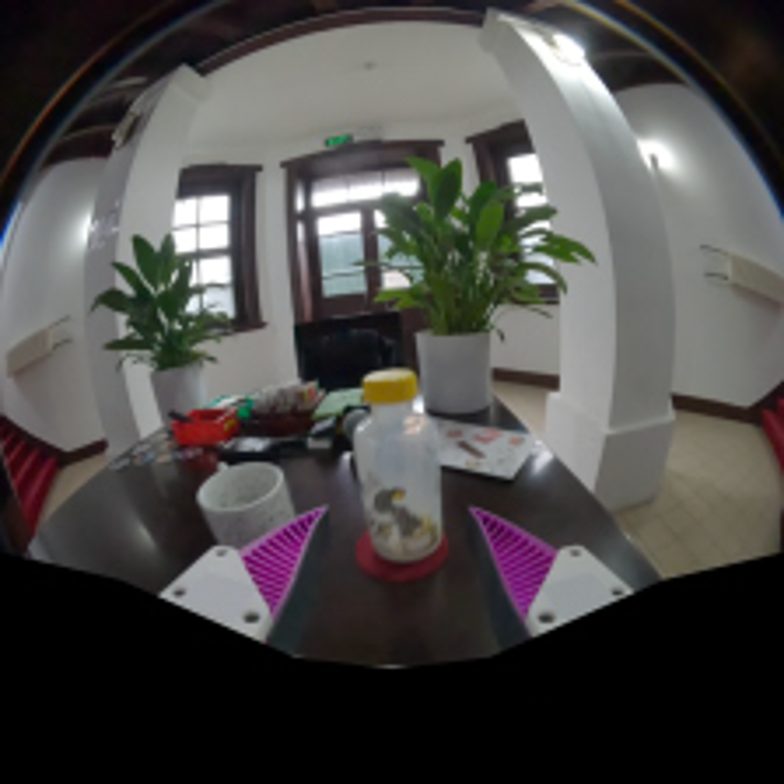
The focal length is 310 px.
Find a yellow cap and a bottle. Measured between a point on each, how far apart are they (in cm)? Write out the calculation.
Yellow cap: pixel (383, 386), depth ≈ 21.5 cm
Bottle: pixel (397, 449), depth ≈ 21.7 cm
Difference across the image ≈ 4.6 cm
Depth difference = 21.7 - 21.5 = 0.2 cm
Distance = √(difference across the image² + depth difference²) = √(4.6² + 0.2²) = 4.6 cm
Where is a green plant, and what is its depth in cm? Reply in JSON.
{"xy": [162, 327], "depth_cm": 56.0}
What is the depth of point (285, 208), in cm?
292.2
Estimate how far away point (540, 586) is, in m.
0.07
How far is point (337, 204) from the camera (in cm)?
320.3
